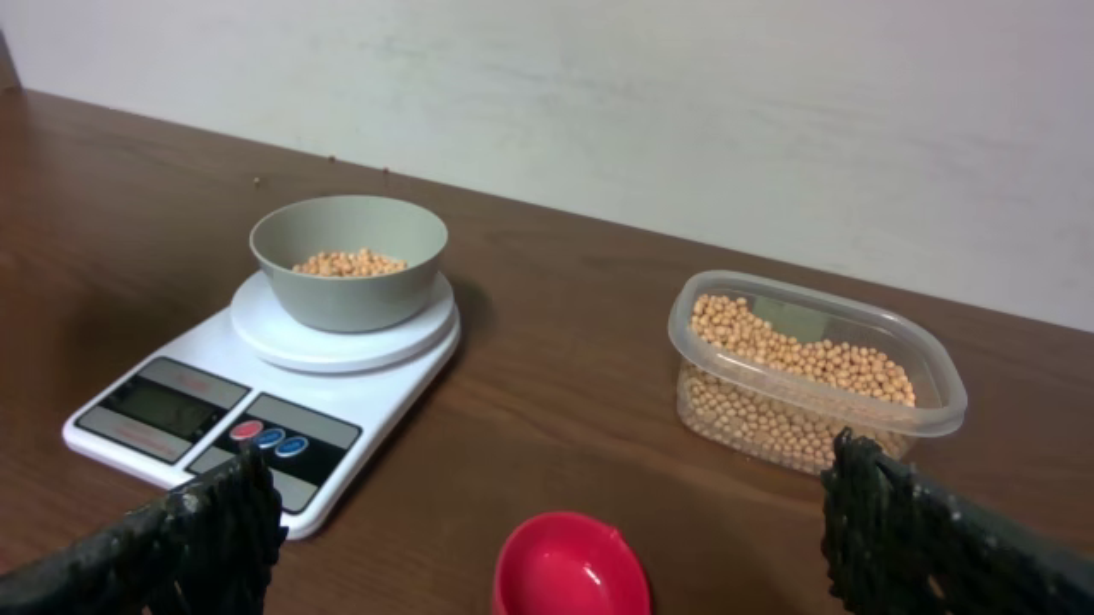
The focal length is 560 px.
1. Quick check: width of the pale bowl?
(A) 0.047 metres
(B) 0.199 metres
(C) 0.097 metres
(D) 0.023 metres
C
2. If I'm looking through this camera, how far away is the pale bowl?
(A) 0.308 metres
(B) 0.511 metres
A
